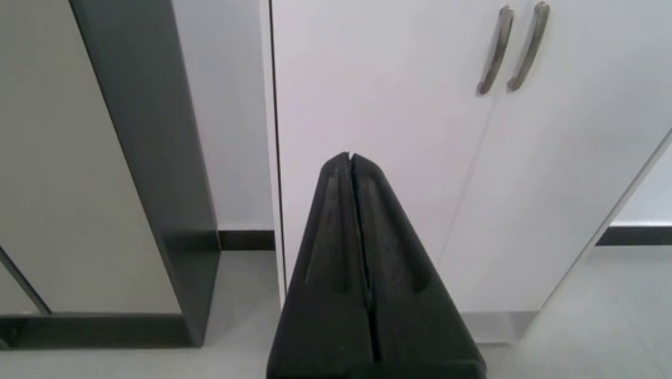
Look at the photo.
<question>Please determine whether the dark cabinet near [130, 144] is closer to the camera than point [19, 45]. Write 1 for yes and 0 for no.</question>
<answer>0</answer>
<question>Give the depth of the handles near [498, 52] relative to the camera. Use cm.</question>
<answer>41.9 centimetres.</answer>
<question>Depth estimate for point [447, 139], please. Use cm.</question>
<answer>50.5 centimetres.</answer>
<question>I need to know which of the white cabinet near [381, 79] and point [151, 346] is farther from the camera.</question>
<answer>Point [151, 346].</answer>
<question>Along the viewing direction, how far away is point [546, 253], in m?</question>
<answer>0.690 metres.</answer>
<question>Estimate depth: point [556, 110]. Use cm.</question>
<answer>49.1 centimetres.</answer>
